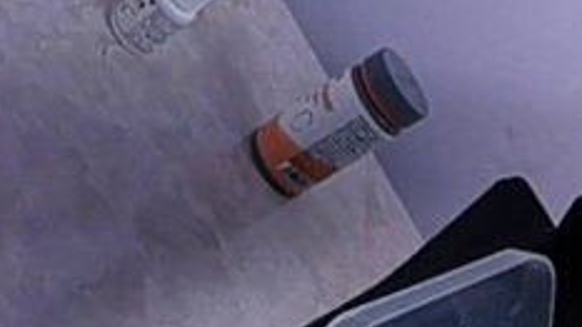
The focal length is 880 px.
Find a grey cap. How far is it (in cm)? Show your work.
Location: (390, 86)
Edge pixels: (378, 54), (413, 125)
Apparent span = √((413 - 378)² + (125 - 54)²) = 79 px
Actual span ≈ 5.0 cm
Depth = focal length × actual span / apparent span = 880 × 5.0 / 79 = 55.7 cm
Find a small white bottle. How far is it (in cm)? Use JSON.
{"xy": [161, 6], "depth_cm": 49.9}
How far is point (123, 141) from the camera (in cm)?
46.0
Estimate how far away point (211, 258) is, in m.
0.468
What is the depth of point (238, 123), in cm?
58.6
